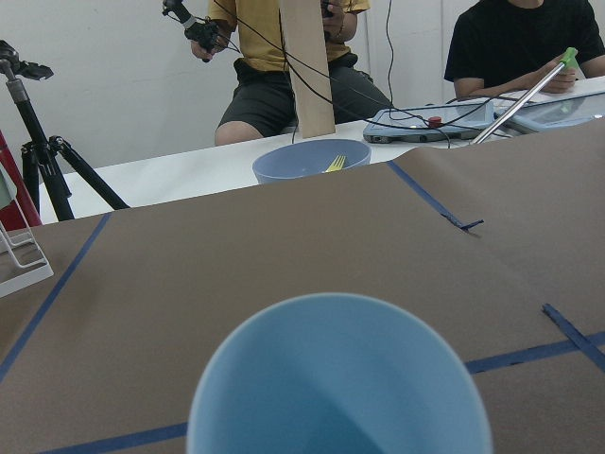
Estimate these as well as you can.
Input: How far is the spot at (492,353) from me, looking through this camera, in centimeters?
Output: about 27.9 cm
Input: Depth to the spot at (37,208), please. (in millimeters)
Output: about 742 mm
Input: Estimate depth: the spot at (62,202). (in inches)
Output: about 27.5 in
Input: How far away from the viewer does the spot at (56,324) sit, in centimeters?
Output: about 38.2 cm
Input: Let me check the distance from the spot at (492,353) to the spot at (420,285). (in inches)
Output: about 3.4 in
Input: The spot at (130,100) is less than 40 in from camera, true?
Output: no
